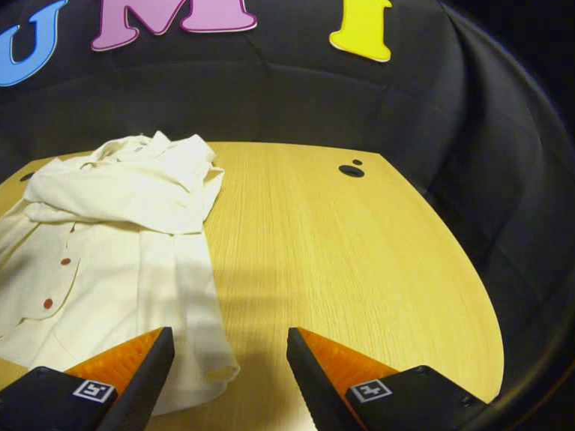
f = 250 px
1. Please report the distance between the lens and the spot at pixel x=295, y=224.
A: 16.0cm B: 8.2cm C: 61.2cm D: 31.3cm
D
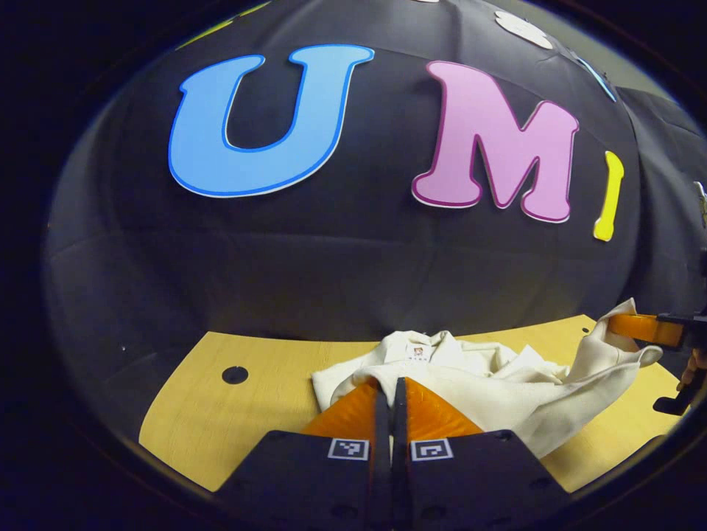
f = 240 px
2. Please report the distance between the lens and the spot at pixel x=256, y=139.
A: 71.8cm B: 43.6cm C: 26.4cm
C
